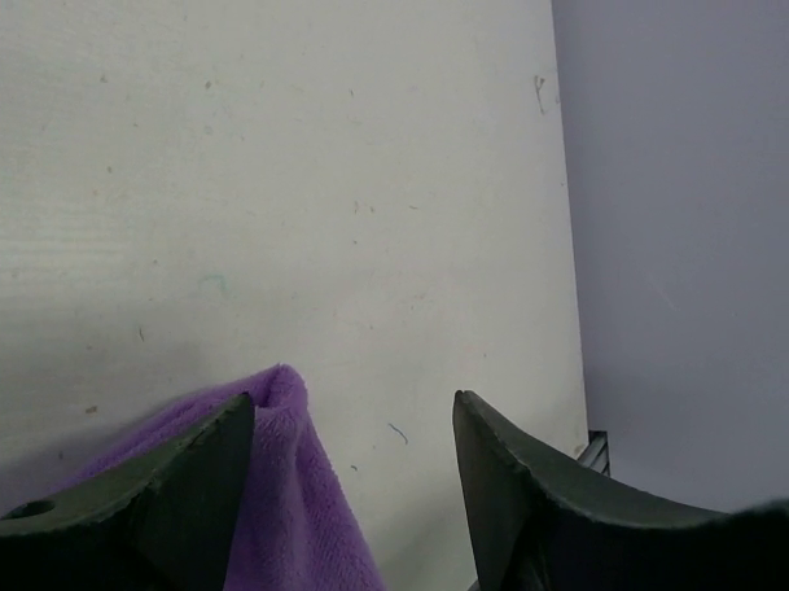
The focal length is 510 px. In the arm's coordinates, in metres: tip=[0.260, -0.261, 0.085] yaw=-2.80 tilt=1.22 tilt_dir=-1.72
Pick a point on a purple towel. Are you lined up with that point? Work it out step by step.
Purple towel: pixel (301, 567)
Where the gripper would land, going straight down: (279, 396)
Gap right in the picture ≈ 0.018 m
Gap up in the picture ≈ -0.060 m
Picture right, in the arm's axes = (cos(yaw), sin(yaw)) = (cos(-2.80), sin(-2.80)) = (-0.942, -0.335)
Picture up, in the arm's axes = (-sin(yaw), cos(yaw)) = (0.335, -0.942)
Move = gap right · picture right + gap up · picture up = 0.018 · (-0.942, -0.335) + (-0.060) · (0.335, -0.942) = (-0.037, 0.050) m
Goal = tip + move = (0.260, -0.261) + (-0.037, 0.050) = (0.223, -0.211) m
Length of the move = √((-0.037)² + 0.050²) = 0.062 m
Lined up (within 0.02 m)? 0.062 ≥ 0.02, so no
